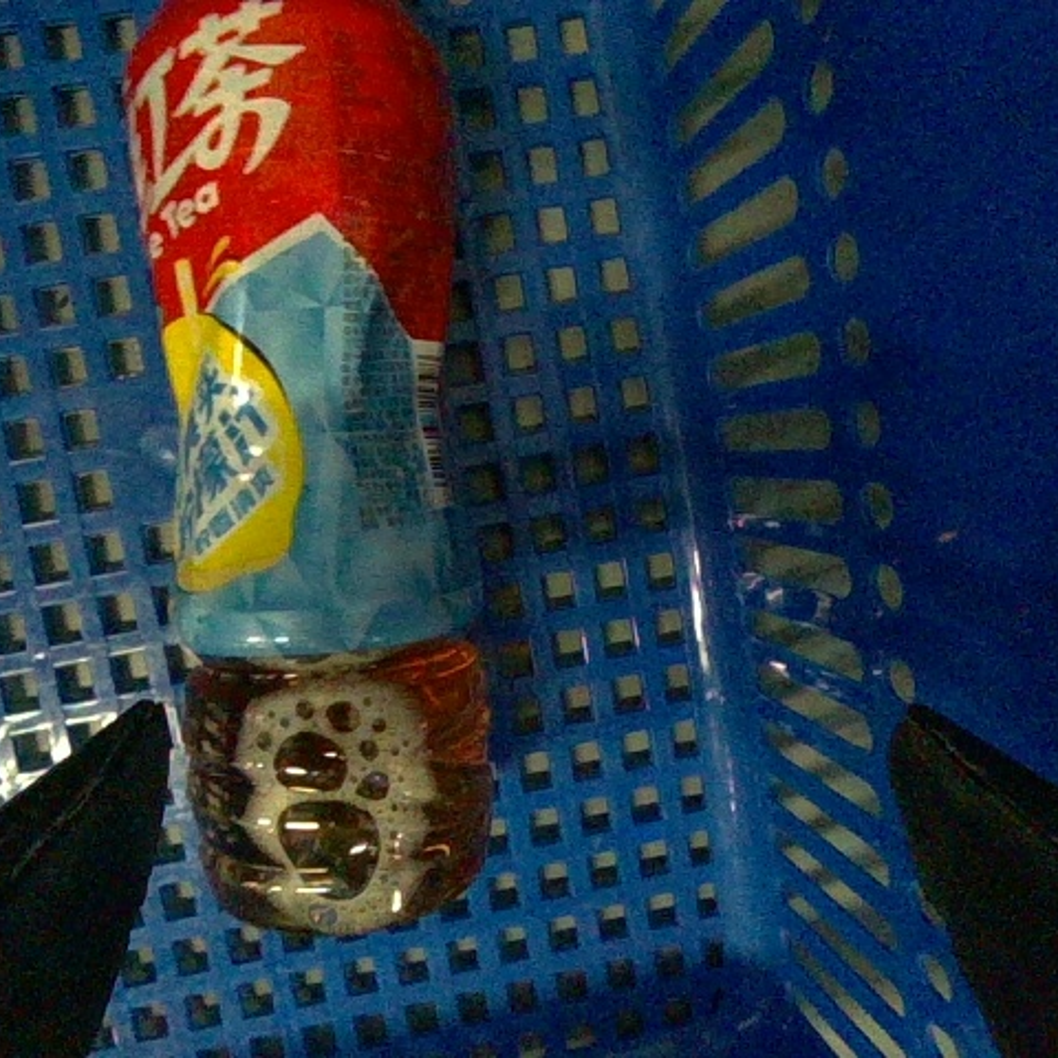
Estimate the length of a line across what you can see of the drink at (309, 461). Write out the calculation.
True size: about 4.9 cm
Edge pixels: (180, 474), (439, 450)
Size in pixels = sqrt((439 - 180)^2 + (474 - 450)^2) = 260 px
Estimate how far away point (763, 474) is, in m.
0.192
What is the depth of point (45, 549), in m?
0.209
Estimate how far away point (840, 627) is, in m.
0.174
